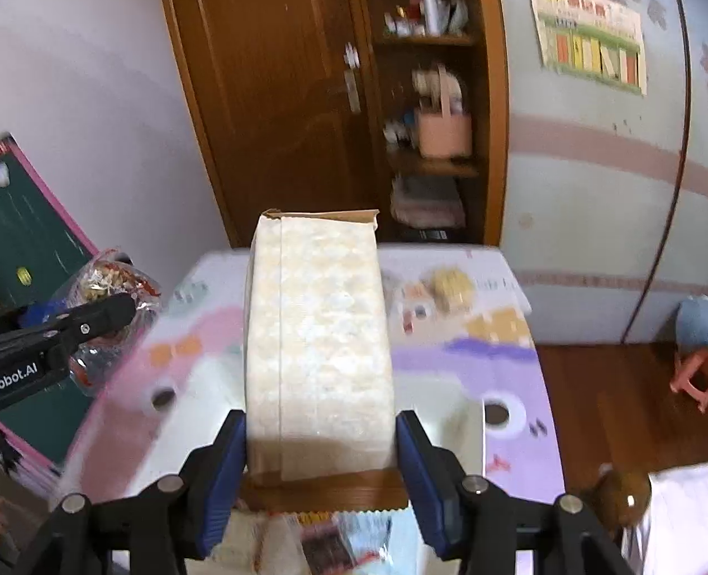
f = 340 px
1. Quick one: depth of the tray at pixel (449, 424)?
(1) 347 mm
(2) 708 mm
1
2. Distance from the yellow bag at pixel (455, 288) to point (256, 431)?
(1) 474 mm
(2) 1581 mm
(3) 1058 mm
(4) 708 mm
1
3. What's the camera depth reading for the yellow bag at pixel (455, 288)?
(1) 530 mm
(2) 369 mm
1
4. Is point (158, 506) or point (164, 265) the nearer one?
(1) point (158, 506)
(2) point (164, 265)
1
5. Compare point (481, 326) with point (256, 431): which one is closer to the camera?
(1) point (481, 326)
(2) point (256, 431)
2
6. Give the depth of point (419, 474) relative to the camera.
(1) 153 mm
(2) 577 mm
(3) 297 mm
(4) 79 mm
4
